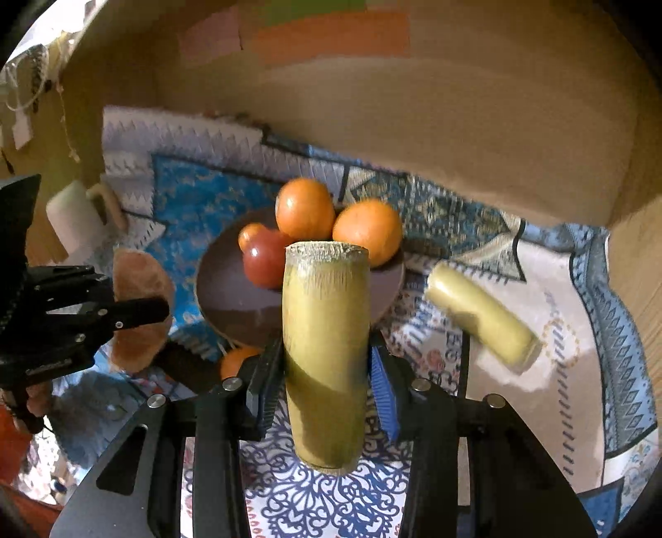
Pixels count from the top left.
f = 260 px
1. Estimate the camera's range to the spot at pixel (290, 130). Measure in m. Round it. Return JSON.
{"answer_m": 0.33}
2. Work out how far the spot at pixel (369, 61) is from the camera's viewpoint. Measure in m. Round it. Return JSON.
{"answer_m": 0.22}
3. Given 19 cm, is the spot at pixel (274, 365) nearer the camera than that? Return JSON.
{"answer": true}
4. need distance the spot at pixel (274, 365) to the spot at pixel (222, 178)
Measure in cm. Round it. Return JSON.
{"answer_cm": 27}
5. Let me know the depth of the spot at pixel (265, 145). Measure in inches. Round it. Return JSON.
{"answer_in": 11}
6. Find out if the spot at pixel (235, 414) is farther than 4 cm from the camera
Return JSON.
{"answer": true}
